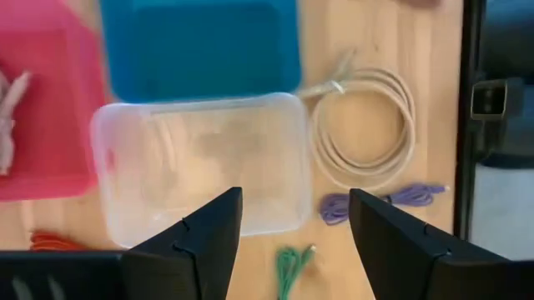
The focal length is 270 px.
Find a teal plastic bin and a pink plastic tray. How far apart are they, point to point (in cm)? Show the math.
Teal plastic bin: pixel (200, 46), depth ≈ 31.7 cm
Pink plastic tray: pixel (42, 125), depth ≈ 30.3 cm
Offset across the image ≈ 20.1 cm
Depth offset = 31.7 - 30.3 = 1.4 cm
Distance = √(offset across the image² + depth offset²) = √(20.1² + 1.4²) = 20.1 cm
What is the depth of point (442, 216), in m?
0.39
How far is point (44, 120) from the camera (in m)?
0.30
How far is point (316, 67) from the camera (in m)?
0.34
